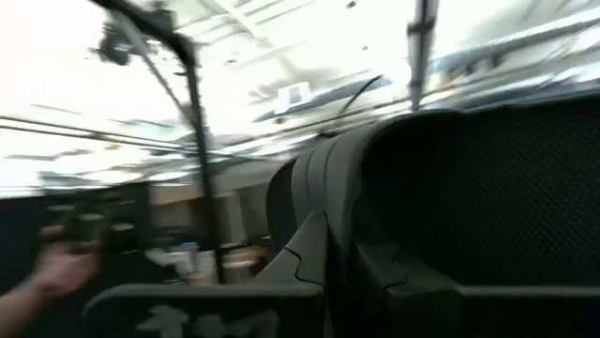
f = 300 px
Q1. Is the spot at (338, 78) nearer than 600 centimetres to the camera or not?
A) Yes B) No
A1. A

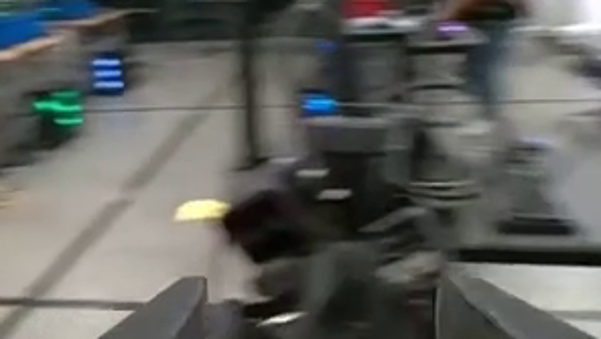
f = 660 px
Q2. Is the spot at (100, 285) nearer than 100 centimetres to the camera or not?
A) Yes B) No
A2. B

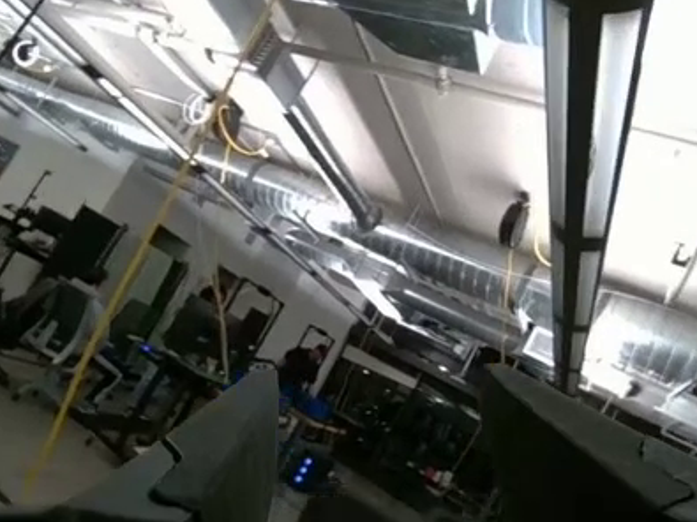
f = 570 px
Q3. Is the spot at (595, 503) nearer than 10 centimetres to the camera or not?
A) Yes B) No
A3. A

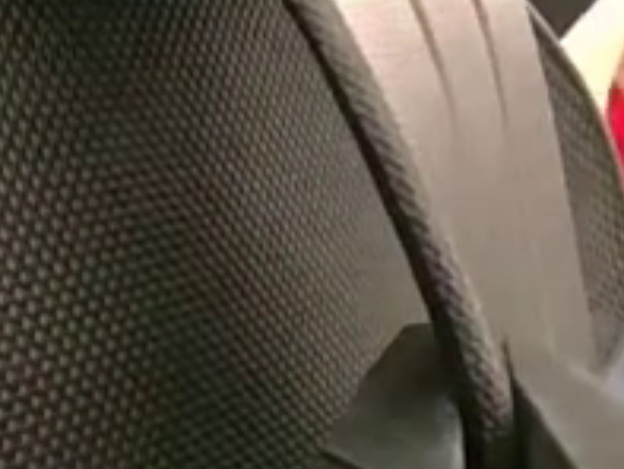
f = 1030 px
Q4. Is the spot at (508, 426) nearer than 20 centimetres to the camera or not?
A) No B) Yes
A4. B

